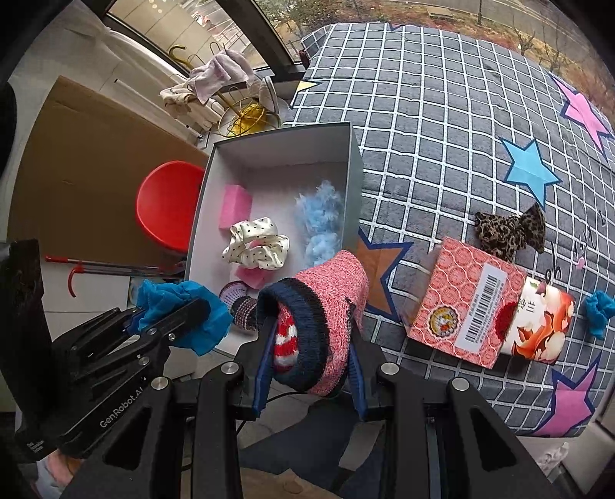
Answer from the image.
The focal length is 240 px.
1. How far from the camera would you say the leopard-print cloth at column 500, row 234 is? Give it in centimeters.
roughly 21.5 cm
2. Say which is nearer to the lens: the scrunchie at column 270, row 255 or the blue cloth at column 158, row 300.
the blue cloth
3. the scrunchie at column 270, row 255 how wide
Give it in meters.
roughly 0.076 m
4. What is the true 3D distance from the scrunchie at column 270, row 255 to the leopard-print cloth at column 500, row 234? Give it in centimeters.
roughly 29.1 cm
